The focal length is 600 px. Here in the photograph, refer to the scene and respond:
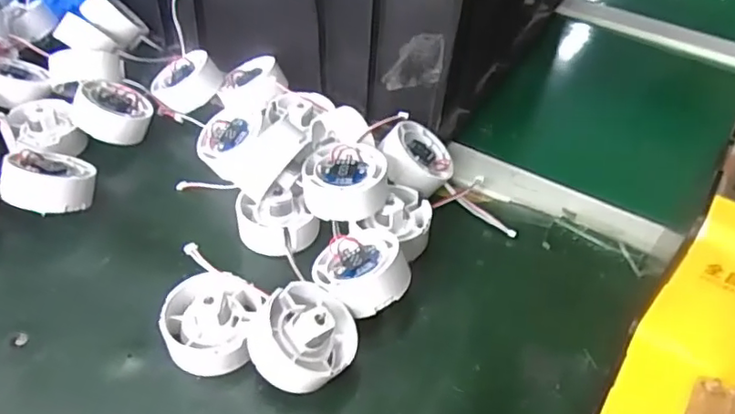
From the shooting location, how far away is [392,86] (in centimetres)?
45.5

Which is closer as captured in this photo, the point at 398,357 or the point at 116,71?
the point at 398,357

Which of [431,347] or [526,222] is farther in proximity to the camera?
[526,222]

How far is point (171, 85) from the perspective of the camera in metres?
0.489

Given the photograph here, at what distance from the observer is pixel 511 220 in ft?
1.385

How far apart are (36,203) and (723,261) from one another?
1.297ft

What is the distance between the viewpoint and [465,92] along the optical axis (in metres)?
0.505

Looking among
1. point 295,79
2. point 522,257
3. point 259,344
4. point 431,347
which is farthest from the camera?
point 295,79

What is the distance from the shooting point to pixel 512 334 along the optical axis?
352 millimetres

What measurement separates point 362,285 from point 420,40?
7.28 inches

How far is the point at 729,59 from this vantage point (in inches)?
25.07

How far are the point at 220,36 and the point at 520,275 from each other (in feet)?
1.090

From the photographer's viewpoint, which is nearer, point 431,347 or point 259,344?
point 259,344

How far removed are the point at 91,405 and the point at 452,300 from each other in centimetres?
21.3

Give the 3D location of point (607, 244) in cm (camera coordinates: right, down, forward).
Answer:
(16.3, 2.6, 40.7)

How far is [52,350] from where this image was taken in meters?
0.341

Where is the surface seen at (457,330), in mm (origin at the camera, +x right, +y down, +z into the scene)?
(54, 74, 357)

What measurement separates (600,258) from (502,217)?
0.070 meters

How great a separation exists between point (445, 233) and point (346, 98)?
0.147m

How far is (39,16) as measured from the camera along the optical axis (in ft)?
1.771

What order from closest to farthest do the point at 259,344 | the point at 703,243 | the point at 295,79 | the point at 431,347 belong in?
the point at 703,243 < the point at 259,344 < the point at 431,347 < the point at 295,79

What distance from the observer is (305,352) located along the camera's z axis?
317mm

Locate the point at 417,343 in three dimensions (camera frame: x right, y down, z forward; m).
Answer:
(0.029, 0.080, 0.350)
